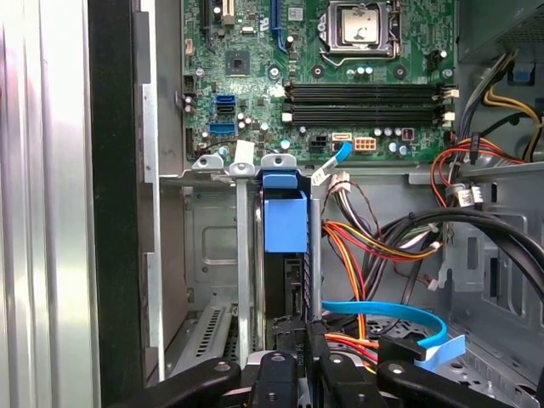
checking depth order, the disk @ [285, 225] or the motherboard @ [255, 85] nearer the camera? disk
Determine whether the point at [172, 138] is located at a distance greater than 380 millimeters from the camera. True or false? false
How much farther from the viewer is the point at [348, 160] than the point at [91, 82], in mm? 165
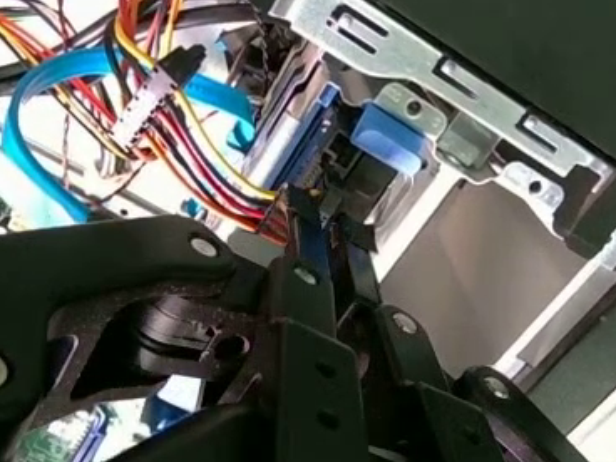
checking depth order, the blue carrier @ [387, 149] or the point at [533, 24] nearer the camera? point at [533, 24]
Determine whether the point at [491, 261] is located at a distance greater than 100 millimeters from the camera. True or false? true
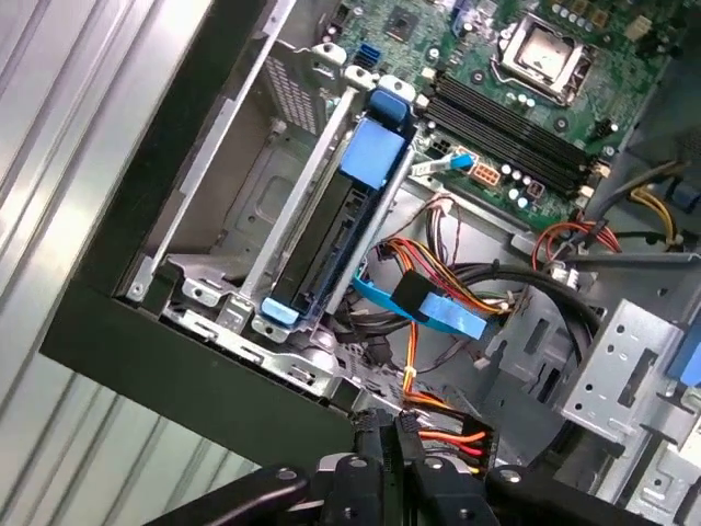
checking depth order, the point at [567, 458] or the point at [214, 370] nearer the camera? point at [214, 370]
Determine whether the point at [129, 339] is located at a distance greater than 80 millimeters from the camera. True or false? true
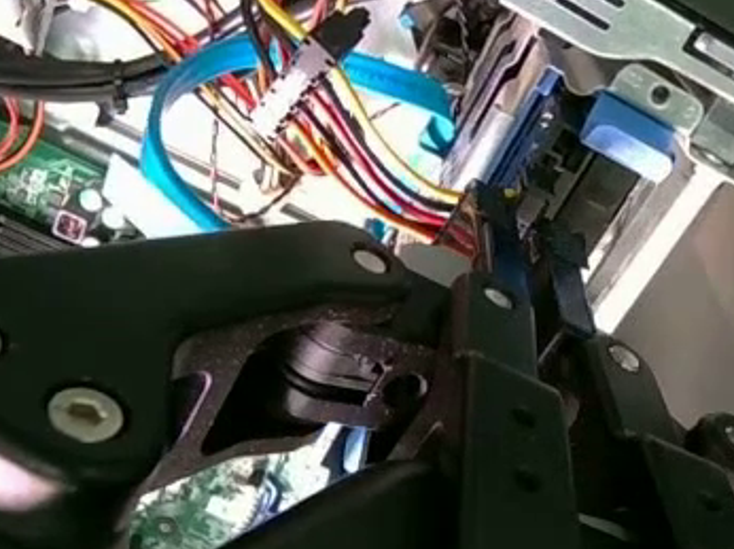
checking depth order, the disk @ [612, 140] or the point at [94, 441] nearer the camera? point at [94, 441]
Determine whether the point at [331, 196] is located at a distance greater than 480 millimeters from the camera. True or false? false
